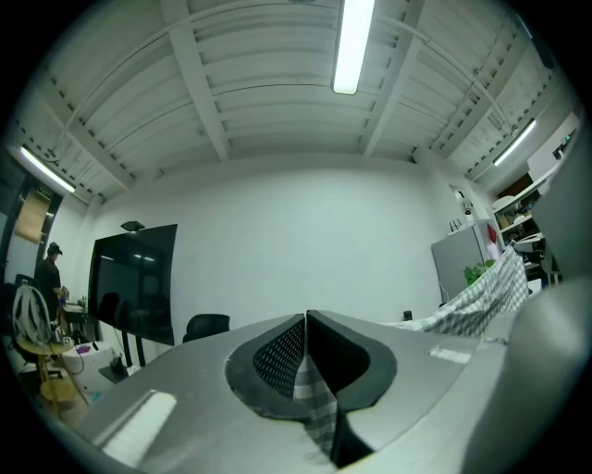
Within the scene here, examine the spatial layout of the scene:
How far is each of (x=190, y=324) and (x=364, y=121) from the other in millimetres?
2454

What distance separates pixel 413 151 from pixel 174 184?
10.719ft

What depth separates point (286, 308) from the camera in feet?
2.978

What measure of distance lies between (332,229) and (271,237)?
0.501 m

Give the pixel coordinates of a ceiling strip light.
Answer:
[351,46]

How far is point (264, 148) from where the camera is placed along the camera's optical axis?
4.816 feet

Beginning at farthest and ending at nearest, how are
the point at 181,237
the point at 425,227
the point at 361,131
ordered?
1. the point at 361,131
2. the point at 425,227
3. the point at 181,237

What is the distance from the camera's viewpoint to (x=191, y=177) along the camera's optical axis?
1308 millimetres

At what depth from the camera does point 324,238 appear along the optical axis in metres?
1.096

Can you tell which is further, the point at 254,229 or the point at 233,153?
the point at 233,153

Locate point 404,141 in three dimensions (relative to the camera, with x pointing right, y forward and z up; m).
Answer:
(1.450, 1.382, 1.329)

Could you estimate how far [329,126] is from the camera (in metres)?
1.286

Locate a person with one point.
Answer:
(46,278)

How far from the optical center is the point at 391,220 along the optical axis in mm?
1174

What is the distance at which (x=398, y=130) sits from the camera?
124.3 cm

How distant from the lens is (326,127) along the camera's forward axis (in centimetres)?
129.6

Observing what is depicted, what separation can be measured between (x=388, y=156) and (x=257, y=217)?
1851 millimetres

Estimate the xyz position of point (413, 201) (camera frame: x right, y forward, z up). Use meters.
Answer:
(1.291, 1.275, 0.419)
